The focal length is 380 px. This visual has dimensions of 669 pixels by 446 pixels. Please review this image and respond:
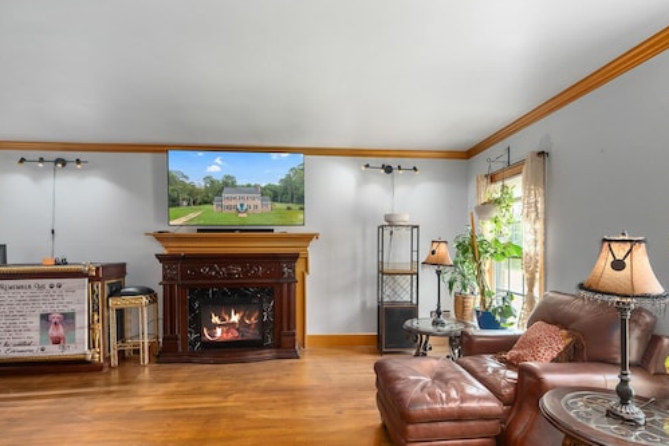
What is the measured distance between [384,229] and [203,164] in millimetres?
2510

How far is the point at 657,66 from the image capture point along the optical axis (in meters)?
2.43

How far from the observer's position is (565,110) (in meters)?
3.30

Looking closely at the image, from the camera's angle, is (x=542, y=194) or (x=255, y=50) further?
(x=542, y=194)

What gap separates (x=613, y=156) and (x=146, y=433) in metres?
3.94

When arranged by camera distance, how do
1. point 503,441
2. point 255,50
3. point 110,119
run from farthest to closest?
point 110,119 > point 255,50 > point 503,441

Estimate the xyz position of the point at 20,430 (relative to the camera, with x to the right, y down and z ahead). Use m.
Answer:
(-2.33, 1.55, 2.85)

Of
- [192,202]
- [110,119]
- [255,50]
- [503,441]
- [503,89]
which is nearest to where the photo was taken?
[503,441]

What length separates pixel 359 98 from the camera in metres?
3.41

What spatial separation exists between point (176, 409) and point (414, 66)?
330 cm

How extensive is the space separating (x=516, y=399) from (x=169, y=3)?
2898 millimetres

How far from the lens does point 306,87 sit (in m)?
3.19

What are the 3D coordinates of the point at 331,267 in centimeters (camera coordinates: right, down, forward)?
(-3, 61, 518)

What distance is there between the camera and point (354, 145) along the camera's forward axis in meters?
5.03

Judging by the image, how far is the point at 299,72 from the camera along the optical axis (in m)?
2.92

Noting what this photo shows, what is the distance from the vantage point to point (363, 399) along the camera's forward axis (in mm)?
3297

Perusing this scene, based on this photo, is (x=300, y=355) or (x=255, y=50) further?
(x=300, y=355)

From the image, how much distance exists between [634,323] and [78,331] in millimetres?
5024

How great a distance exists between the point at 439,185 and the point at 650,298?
13.2 feet

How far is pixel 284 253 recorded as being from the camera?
4.76 m

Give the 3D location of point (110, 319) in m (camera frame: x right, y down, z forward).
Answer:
(-2.54, 1.11, 4.39)

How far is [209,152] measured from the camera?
5041 millimetres
